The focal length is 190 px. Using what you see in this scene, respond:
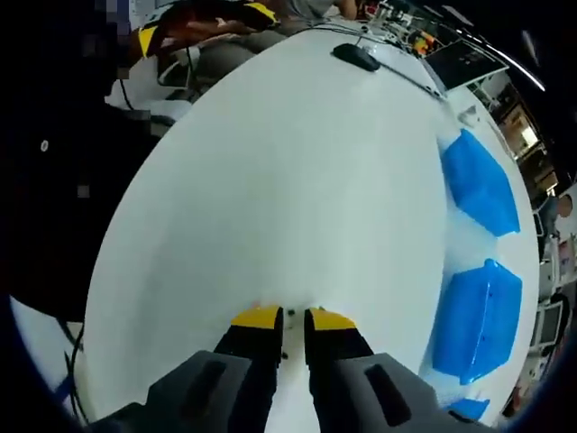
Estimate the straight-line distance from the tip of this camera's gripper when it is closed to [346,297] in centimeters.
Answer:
2.9

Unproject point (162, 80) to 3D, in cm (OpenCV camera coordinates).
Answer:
(-59.4, -63.0, 54.6)

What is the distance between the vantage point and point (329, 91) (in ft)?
0.697

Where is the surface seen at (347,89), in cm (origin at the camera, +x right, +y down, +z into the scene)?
(7.9, -18.5, 22.2)

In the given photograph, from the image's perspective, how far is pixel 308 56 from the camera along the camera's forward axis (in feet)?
0.837

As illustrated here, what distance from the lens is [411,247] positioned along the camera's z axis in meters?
0.150

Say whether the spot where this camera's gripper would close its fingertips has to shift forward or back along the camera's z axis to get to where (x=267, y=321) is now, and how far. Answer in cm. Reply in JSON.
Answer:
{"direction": "back", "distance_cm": 4.3}

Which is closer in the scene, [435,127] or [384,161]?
[384,161]

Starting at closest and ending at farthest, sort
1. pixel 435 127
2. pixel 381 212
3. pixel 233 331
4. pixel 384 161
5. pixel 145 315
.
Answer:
1. pixel 233 331
2. pixel 145 315
3. pixel 381 212
4. pixel 384 161
5. pixel 435 127

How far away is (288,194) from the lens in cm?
15.1

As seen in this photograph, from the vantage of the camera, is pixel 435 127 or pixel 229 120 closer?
pixel 229 120

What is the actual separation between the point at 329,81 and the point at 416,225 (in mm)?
226

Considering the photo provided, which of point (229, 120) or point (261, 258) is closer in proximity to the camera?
point (261, 258)

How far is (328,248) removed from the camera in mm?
140

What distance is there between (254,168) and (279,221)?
0.051 meters

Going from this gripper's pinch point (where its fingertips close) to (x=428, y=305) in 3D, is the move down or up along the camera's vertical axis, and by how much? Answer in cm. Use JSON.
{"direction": "down", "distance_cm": 2.7}

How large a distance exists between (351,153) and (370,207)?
0.058 meters

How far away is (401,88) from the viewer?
0.265 m

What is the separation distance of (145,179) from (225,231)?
10.1 cm

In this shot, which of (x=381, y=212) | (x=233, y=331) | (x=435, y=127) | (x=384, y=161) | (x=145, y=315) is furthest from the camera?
(x=435, y=127)

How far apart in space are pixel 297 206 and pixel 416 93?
0.383m

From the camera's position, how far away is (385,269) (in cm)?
14.0

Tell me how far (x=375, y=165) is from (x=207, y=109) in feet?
0.634

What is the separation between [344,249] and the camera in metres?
0.142

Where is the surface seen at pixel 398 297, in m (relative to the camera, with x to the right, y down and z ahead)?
(0.089, 0.066, 0.133)

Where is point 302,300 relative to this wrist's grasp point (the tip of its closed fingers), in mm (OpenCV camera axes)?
(-4, 3, -3)

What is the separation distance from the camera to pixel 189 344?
0.102m
